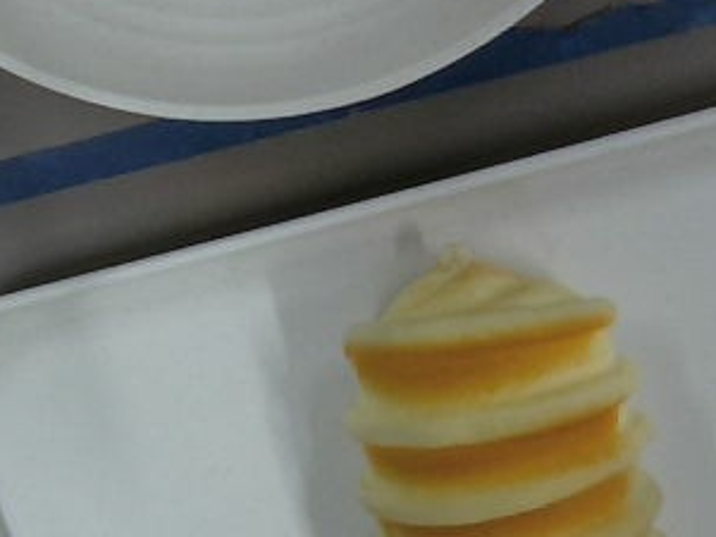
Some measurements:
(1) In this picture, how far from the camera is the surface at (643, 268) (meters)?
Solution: 0.261 m
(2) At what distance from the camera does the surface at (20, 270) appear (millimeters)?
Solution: 260 mm
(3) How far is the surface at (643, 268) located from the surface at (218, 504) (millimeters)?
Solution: 117 mm
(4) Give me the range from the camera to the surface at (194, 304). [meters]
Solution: 0.261 m
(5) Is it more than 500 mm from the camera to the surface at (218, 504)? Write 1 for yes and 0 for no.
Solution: 0
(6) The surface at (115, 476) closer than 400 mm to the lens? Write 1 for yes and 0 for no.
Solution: 1
